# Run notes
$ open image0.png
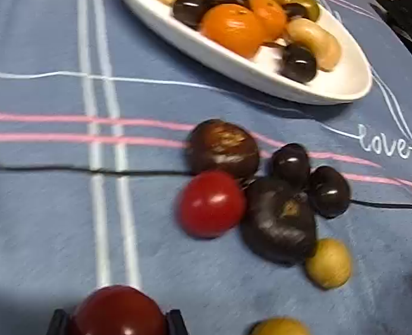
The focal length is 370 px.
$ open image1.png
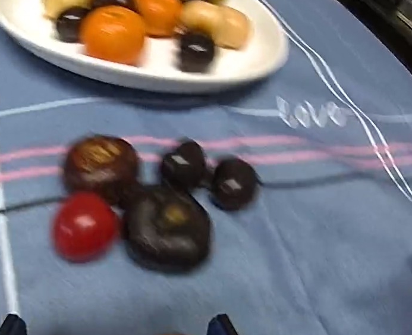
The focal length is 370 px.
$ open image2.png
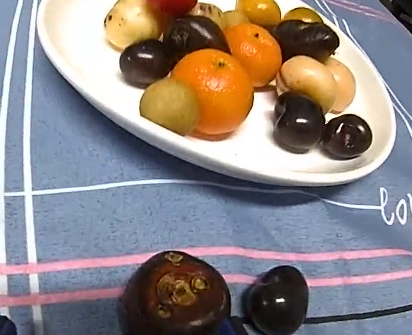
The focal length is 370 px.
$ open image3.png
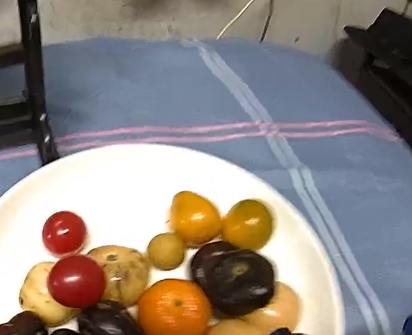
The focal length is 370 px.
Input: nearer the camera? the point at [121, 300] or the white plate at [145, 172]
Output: point at [121, 300]
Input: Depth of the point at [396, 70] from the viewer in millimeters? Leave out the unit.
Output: 950
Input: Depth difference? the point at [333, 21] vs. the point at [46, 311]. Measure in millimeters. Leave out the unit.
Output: 971
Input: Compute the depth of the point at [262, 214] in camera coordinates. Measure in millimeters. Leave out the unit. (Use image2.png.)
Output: 192
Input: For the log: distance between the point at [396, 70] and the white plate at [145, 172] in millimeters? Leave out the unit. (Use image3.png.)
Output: 957
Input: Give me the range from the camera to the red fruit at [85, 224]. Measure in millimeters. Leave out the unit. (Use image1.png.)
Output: 152
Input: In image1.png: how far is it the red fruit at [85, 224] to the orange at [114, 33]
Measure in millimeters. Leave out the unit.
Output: 138
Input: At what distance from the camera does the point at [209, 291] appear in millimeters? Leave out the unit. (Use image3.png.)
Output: 209
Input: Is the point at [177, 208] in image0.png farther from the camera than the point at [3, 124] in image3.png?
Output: no
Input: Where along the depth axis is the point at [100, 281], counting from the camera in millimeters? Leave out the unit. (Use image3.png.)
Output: 177
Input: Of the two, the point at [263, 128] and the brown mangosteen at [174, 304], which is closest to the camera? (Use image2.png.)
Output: brown mangosteen at [174, 304]
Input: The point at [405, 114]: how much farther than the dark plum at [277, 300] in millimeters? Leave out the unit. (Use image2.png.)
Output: 159
